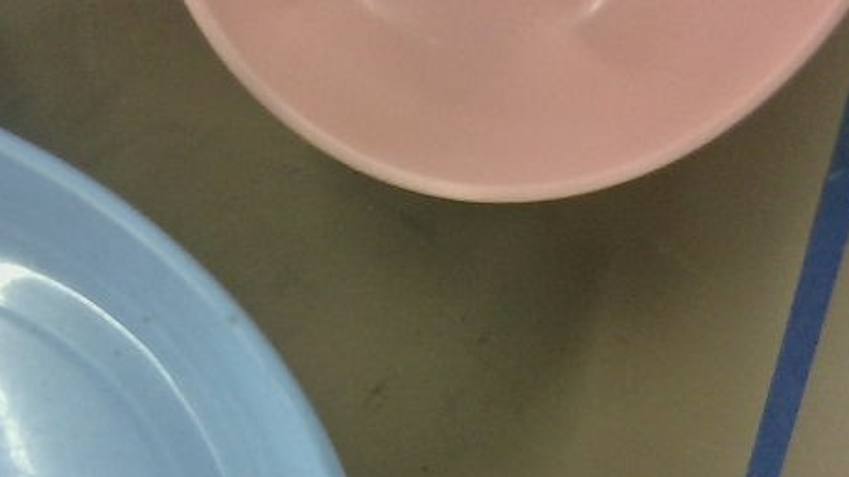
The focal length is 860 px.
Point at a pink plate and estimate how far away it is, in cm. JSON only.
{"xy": [476, 48], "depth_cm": 19.9}
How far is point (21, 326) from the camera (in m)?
0.164
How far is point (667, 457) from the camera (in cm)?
24.8
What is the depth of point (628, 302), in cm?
23.2
